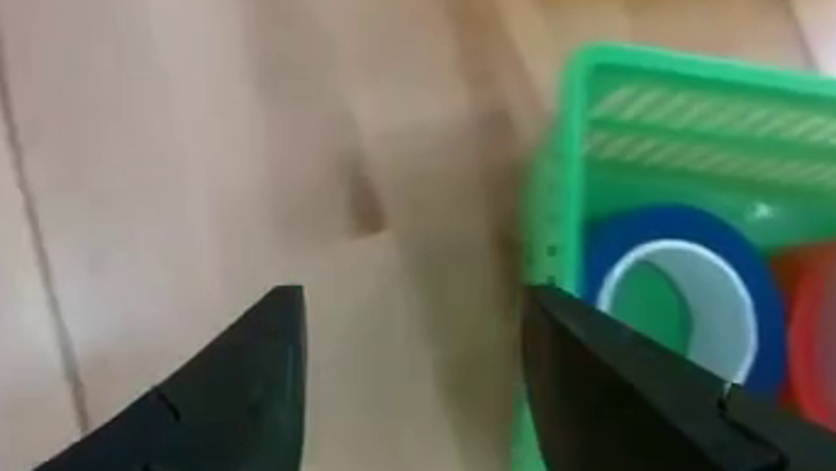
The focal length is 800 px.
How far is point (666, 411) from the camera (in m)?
0.074
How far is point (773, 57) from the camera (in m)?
0.242
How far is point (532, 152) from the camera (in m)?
0.223
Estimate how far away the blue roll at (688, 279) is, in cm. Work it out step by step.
Physical size ≈ 5.4 cm
Endpoints: (592, 225), (785, 334)
Size in pixels = √((785 - 592)² + (334 - 225)²) = 222 px
Distance = focal length · physical size / size in pixels = 800 · 5.4 / 222 = 19.5 cm
